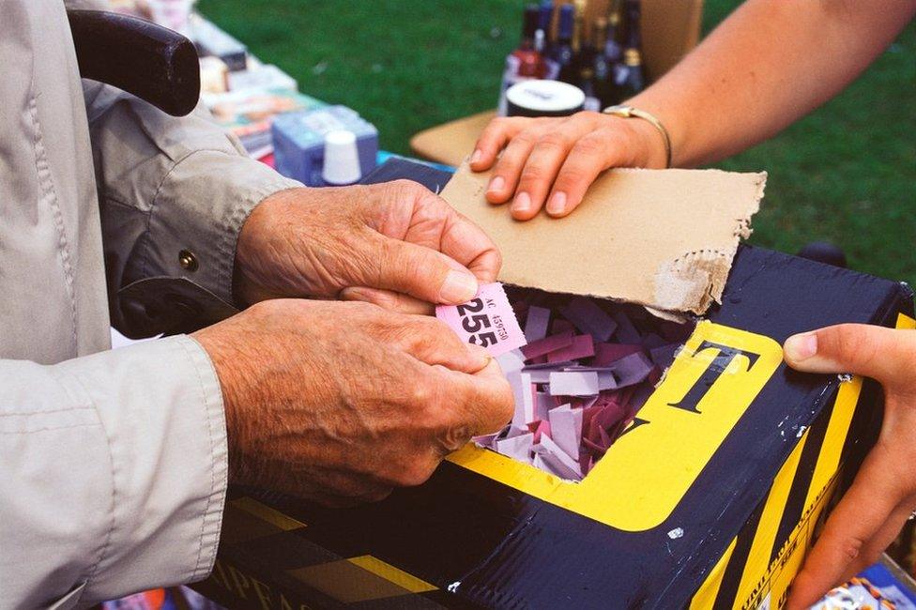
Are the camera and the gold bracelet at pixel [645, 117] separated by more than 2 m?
no
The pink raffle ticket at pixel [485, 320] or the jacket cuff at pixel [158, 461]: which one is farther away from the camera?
the pink raffle ticket
